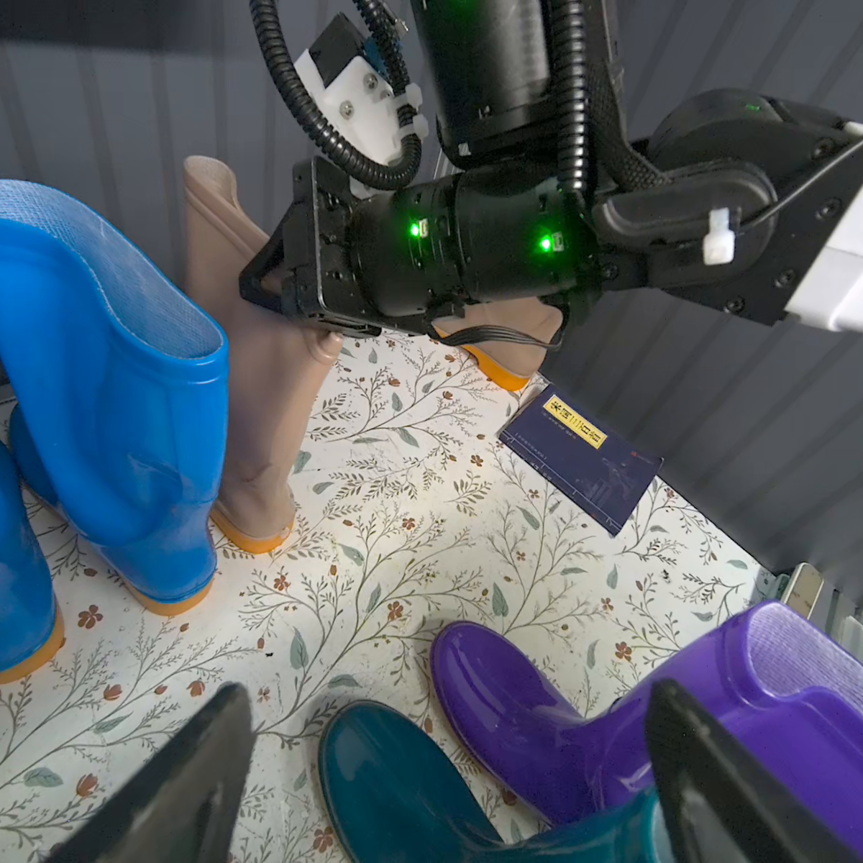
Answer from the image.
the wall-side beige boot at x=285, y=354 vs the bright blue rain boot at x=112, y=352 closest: bright blue rain boot
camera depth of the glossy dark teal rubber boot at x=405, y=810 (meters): 0.308
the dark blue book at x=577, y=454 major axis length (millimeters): 184
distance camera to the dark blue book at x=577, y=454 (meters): 0.635
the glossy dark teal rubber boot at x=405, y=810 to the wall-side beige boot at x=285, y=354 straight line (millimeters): 279
